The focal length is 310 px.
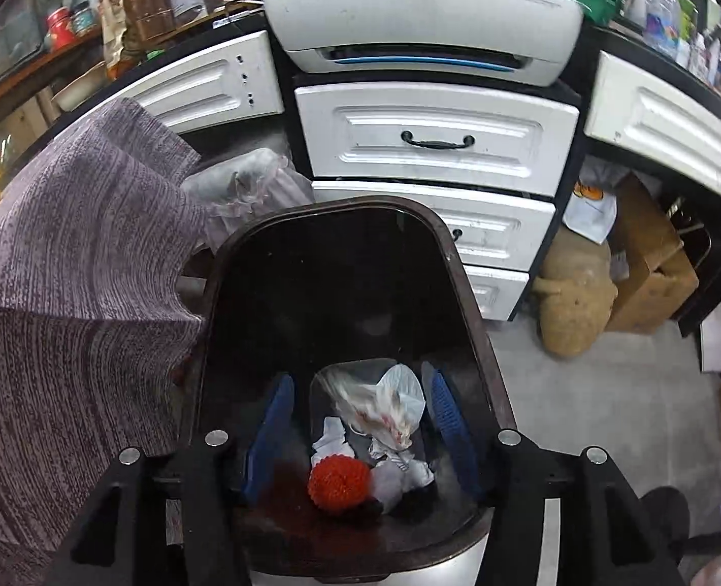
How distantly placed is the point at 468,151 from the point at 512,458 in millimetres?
471

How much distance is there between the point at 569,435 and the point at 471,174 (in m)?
0.648

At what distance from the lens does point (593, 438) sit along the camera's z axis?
56.1 centimetres

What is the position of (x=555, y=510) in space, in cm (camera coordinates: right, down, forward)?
(44.4, 49.2, 47.8)

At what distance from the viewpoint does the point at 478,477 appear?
69mm

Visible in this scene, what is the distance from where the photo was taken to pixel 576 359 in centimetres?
69.6

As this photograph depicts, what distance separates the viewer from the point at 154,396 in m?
0.175

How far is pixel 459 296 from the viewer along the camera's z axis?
218mm

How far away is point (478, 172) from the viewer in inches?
18.05

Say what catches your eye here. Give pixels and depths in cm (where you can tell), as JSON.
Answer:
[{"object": "red foam net ball", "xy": [339, 486]}, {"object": "dark trash bin", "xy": [346, 294], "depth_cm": 38.6}, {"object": "burlap sack", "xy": [574, 298], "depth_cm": 59.0}, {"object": "crumpled plastic bag", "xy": [389, 399]}]

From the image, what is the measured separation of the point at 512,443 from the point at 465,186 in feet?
1.615

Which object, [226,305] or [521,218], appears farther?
[521,218]

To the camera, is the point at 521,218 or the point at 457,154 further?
the point at 521,218

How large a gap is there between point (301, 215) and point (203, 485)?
0.891ft

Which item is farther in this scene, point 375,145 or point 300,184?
point 300,184

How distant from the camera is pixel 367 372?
49.3 centimetres

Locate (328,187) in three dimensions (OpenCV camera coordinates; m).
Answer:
(-0.058, -0.189, 0.537)

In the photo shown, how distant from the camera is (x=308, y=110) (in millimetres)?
430
